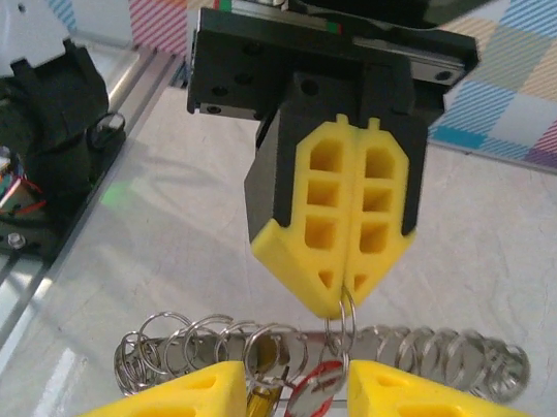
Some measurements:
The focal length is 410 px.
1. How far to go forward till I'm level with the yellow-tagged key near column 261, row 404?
Approx. 33 mm
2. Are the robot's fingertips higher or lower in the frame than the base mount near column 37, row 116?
Lower
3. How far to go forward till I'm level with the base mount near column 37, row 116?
Approx. 264 mm
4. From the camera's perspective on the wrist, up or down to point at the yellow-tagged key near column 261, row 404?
Down
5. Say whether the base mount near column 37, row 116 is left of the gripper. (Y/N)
Y
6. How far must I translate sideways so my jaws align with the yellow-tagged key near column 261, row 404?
Left by 12 mm
